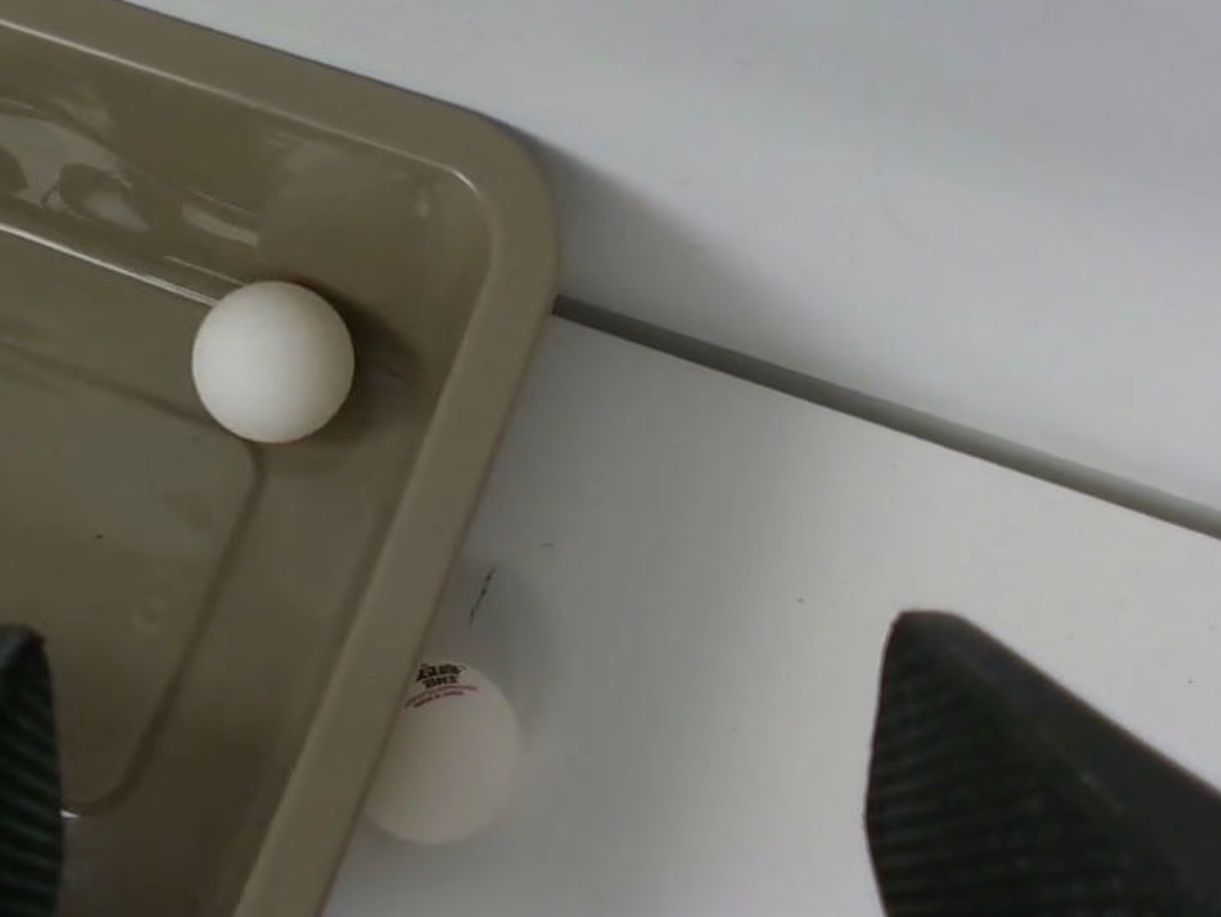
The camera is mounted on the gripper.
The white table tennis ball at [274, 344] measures 0.040 m across.
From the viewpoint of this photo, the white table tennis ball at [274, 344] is 0.372 m away.
